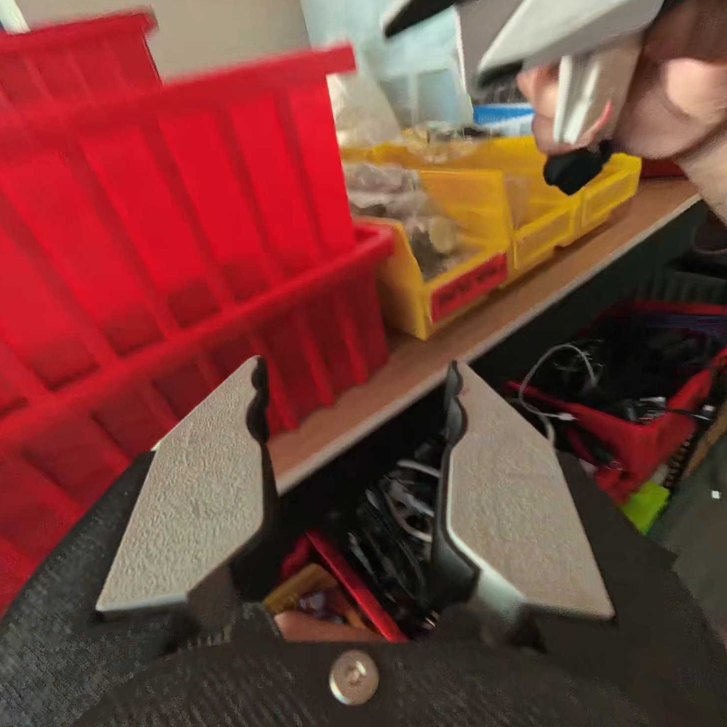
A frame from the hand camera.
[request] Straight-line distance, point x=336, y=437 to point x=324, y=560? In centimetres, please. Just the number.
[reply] 32.7
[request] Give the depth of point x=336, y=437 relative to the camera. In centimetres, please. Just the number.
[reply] 26.6
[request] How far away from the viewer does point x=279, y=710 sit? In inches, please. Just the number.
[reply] 1.7
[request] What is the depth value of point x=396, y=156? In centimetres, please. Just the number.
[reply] 50.3
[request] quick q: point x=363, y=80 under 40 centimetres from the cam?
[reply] no
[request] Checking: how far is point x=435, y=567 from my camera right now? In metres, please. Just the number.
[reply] 0.075
